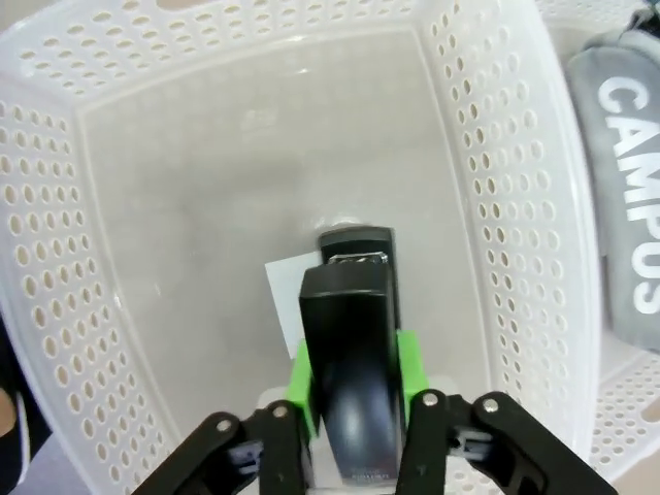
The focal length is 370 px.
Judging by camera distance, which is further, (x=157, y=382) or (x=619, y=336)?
(x=619, y=336)

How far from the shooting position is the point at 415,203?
183 mm

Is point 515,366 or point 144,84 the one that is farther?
point 515,366

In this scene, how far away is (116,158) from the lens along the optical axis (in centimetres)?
15.8

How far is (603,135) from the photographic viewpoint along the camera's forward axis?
0.585 ft

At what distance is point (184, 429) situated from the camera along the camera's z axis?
0.583 ft

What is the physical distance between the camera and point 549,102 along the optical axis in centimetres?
11.2

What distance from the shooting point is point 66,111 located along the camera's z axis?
0.454 ft

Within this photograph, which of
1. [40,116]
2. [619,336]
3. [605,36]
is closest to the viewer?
[40,116]

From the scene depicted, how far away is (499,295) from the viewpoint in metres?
0.182

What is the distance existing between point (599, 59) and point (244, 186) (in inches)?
8.32

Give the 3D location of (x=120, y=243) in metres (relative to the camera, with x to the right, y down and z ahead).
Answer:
(-0.103, -0.005, 0.163)

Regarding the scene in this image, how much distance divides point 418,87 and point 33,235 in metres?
0.190

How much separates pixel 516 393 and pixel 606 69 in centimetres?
19.5

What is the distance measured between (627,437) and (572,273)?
15.0cm

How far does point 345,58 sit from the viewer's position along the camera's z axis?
0.169 metres

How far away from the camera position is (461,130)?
173 millimetres

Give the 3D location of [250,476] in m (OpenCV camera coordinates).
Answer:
(-0.025, 0.068, 0.098)

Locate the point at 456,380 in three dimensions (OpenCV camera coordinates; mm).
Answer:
(72, 73, 199)

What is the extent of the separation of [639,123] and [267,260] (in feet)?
0.733

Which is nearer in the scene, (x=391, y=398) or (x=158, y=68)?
(x=391, y=398)

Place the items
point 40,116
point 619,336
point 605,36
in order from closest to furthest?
point 40,116 → point 605,36 → point 619,336

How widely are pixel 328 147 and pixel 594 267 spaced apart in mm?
130
